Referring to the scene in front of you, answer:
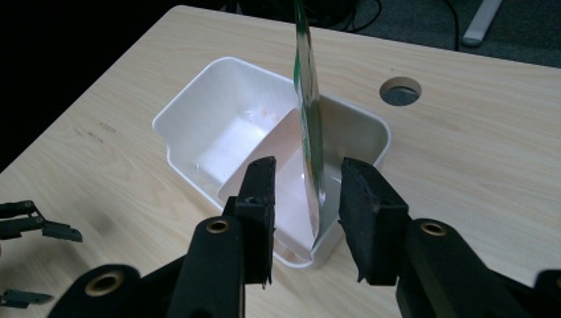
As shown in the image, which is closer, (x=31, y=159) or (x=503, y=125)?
(x=503, y=125)

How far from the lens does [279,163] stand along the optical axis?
1.123 ft

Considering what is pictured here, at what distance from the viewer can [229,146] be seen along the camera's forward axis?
0.391m

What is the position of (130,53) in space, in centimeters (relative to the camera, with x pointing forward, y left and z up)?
(59.2, 31.0, 21.8)

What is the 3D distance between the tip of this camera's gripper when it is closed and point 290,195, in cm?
21.9

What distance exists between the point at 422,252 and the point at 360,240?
2.4 centimetres

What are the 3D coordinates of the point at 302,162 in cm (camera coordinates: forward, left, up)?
(34.7, -2.7, -0.4)

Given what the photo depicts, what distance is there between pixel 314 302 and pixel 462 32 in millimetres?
1359

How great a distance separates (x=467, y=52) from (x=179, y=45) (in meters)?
1.130

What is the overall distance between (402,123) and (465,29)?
118.5 cm

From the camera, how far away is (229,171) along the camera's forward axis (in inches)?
14.57

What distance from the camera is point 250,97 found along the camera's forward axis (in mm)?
391

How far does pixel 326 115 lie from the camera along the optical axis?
29.4cm

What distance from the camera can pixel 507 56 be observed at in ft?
3.543

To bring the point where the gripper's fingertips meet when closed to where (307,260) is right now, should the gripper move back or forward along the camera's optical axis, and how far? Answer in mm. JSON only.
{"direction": "forward", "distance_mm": 167}

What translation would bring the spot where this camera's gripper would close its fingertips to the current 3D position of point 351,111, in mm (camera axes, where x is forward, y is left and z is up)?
(149, -56, 49)

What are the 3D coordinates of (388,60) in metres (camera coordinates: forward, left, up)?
(0.391, -0.148, 0.134)

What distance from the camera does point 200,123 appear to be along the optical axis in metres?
0.369

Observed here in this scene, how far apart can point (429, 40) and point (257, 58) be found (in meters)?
1.077

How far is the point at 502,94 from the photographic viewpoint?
12.59 inches

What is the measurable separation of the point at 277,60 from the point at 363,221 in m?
0.413

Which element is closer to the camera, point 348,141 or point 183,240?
point 348,141

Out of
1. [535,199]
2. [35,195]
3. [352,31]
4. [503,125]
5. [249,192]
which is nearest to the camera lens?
[249,192]

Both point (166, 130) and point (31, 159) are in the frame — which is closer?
point (166, 130)

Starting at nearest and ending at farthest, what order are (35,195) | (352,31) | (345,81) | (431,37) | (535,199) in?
(535,199), (345,81), (35,195), (431,37), (352,31)

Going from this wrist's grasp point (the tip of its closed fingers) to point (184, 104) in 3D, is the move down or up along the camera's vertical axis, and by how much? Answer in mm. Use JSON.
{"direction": "up", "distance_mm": 71}

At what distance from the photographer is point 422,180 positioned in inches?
11.74
